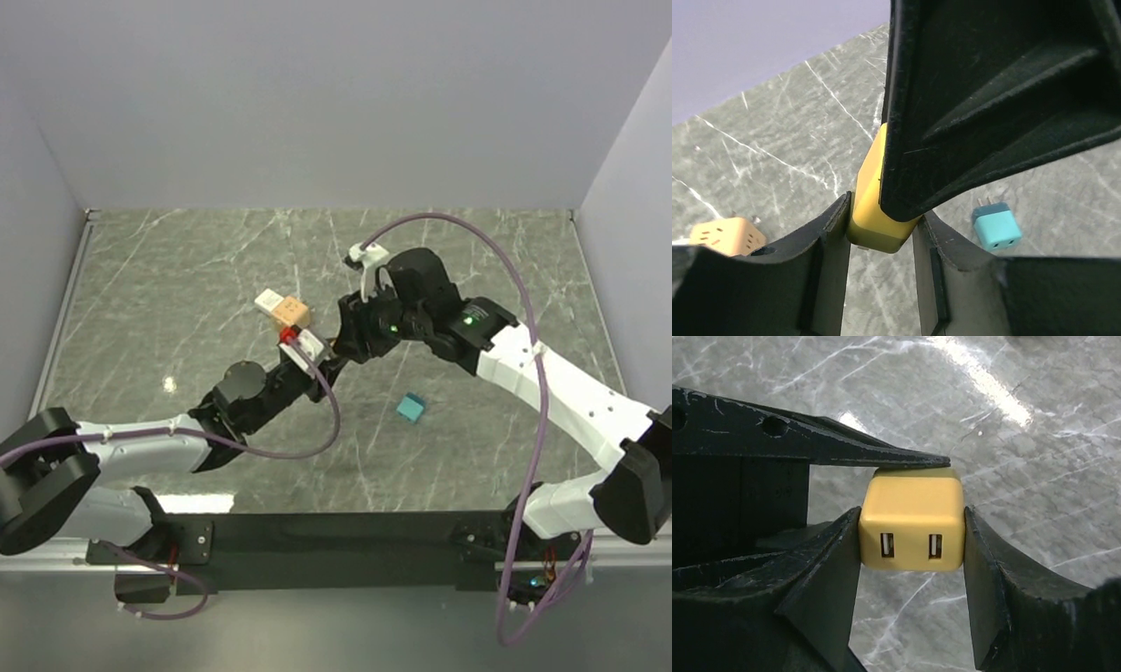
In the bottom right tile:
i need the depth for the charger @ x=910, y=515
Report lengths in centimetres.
Roughly 12.9 centimetres.

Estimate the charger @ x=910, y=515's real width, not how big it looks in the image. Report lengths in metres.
0.038 metres, roughly.

